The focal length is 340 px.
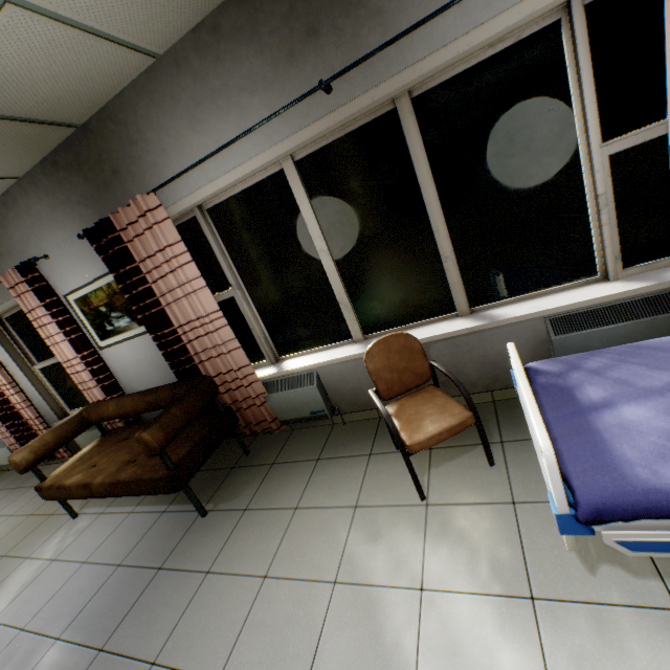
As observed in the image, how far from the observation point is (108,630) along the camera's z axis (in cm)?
221

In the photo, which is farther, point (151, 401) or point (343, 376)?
point (151, 401)

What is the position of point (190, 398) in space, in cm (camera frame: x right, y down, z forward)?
(-128, 56, 295)

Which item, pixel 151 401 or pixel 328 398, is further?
pixel 151 401

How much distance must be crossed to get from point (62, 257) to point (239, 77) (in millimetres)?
2703

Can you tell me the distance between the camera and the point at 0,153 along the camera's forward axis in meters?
2.70

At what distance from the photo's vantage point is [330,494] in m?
2.54

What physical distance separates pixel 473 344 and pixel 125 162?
10.7ft

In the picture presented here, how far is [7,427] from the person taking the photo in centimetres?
516

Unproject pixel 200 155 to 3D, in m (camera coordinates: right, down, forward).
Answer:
(-1.06, -1.41, 2.63)

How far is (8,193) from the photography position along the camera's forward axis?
338 centimetres

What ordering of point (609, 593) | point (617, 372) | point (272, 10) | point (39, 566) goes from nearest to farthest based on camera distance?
point (609, 593) → point (617, 372) → point (272, 10) → point (39, 566)

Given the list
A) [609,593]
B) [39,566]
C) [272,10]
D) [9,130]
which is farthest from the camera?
[39,566]

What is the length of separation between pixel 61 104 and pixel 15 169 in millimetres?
1084

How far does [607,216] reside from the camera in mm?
2119

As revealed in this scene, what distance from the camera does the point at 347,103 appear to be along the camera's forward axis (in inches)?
85.6

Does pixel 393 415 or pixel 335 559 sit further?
pixel 393 415

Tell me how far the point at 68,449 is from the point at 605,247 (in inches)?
264

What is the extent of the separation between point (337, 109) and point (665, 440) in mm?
2432

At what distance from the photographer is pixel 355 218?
2.66 metres

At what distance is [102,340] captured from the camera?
3.91 meters

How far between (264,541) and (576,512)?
1983 millimetres

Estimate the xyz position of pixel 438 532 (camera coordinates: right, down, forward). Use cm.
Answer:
(60, 114, 194)
